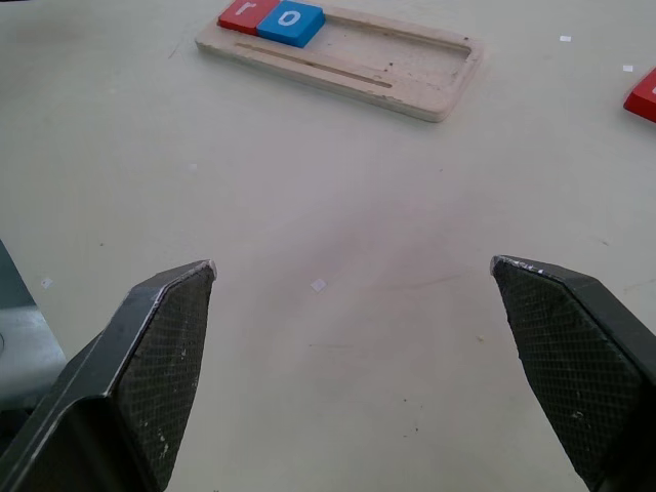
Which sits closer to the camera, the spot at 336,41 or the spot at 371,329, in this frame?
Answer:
The spot at 371,329
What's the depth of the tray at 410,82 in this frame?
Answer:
221 millimetres
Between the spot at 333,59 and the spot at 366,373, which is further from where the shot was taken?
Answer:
The spot at 333,59
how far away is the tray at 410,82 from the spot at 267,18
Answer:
107 millimetres
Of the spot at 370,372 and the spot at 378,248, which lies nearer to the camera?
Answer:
The spot at 370,372
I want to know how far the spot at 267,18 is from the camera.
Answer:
257 millimetres
